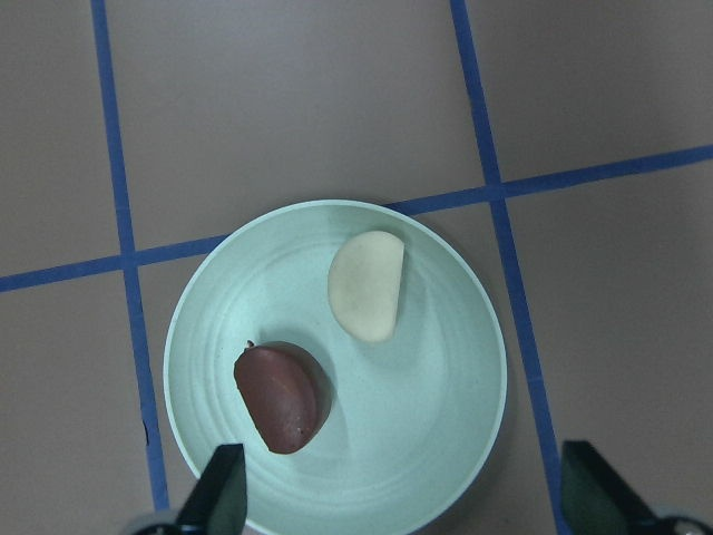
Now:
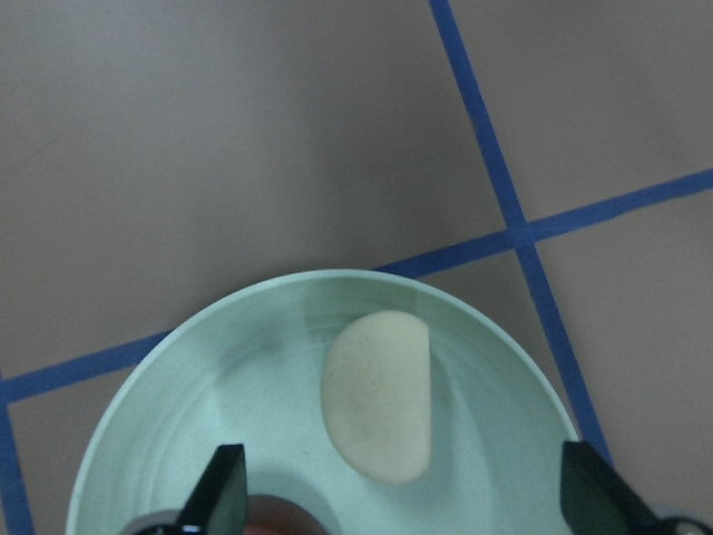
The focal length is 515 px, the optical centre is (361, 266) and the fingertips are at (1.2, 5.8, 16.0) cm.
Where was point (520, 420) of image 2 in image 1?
[469, 322]
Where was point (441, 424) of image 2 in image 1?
[415, 317]
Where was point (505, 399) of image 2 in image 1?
[460, 306]
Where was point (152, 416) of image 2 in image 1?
[222, 283]
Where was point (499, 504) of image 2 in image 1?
[447, 379]
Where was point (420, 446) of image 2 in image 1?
[387, 319]
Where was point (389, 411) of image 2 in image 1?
[369, 294]
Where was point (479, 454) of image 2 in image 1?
[438, 342]
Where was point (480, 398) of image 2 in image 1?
[444, 304]
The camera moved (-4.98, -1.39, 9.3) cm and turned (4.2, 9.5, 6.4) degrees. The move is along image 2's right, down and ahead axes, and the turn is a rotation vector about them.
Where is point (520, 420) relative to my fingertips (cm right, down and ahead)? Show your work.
Match in image 1: (469, 322)
Lens distortion: small
With the camera's turn undone = (469, 322) rotated by (-4.2, -9.5, -6.4) degrees = (390, 351)
Shift in x = 390 - 520 = -130 px
Pixels from centre = 390 - 361 = 29 px
Depth = (focal length * move right - pixels from centre * move ahead) / shift = (515 * (-4.98) - 29 * 9.3) / (-130) = (-2564.7 - 269.7) / (-130) = -2834.4 / (-130) = 21.8 cm
Right of the camera = (x - centre x) * depth / focal length = (520 - 361) * 21.8 / 515 = 6.7 cm
Down from the camera = (y - centre y) * depth / focal length = (420 - 266) * 21.8 / 515 = 6.5 cm
From the fingertips = (right, down, depth) - fingertips = (6.7, 6.5, 21.8) - (1.2, 5.8, 16.0) = (5.5, 0.7, 5.8) cm
Between the fingers? no
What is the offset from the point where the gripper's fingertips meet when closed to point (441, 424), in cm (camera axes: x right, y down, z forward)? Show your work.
Match in image 1: (415, 317)
Lens distortion: small
With the camera's turn undone = (415, 317) rotated by (-4.2, -9.5, -6.4) degrees = (337, 354)
Shift in x = 337 - 441 = -104 px
Pixels from centre = 337 - 361 = -24 px
Depth = (focal length * move right - pixels from centre * move ahead) / shift = (515 * (-4.98) - (-24) * 9.3) / (-104) = (-2564.7 - (-223.2)) / (-104) = -2341.5 / (-104) = 22.5 cm
Right of the camera = (x - centre x) * depth / focal length = (441 - 361) * 22.5 / 515 = 3.5 cm
Down from the camera = (y - centre y) * depth / focal length = (424 - 266) * 22.5 / 515 = 6.9 cm
From the fingertips = (right, down, depth) - fingertips = (3.5, 6.9, 22.5) - (1.2, 5.8, 16.0) = (2.3, 1.1, 6.5) cm
Between the fingers? no
